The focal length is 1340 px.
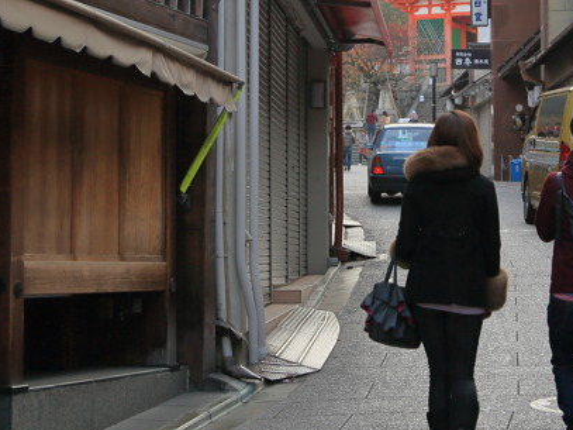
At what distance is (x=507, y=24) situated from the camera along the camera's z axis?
4649 cm

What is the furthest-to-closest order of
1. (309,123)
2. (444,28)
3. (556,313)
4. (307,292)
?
(444,28) → (309,123) → (307,292) → (556,313)

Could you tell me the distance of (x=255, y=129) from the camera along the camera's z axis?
38.7 ft

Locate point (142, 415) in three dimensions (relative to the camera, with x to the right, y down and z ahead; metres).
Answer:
(-1.01, 1.40, 9.60)

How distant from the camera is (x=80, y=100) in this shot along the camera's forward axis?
9048mm

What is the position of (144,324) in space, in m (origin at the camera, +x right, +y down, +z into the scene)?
(-1.08, 0.83, 10.33)

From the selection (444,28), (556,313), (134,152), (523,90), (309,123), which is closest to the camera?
(556,313)

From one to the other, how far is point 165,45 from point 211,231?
8.11ft

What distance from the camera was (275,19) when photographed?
1574 centimetres

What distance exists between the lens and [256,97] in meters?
11.9

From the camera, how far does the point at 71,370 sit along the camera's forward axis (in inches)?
385

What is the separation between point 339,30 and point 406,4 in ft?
149

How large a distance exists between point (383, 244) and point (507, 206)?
694 centimetres

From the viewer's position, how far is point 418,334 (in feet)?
23.5

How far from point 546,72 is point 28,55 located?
32974mm

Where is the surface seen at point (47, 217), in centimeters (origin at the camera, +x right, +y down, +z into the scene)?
(-153, 1, 865)

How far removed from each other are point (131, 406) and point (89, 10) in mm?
3268

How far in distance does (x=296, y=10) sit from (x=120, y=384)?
8.00 metres

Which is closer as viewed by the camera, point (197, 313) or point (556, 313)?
point (556, 313)

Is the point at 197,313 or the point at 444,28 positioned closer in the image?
the point at 197,313

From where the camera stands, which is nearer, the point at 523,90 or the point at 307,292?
the point at 307,292

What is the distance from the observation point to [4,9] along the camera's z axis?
6.71 metres

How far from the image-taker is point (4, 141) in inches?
321
